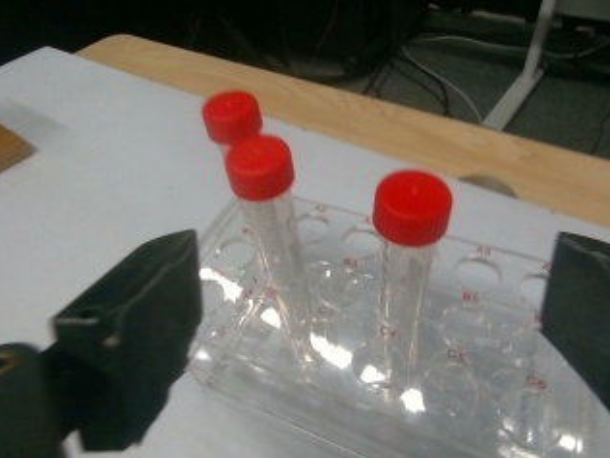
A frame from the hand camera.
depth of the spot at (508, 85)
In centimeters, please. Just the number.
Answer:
147.6
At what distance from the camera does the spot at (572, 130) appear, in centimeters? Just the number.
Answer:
126.6
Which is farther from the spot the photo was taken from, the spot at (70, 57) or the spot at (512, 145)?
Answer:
spot at (70, 57)
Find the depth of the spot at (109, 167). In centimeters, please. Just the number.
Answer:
35.4
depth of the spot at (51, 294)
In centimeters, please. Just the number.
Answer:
27.0
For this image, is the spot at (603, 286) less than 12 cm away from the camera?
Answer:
Yes.
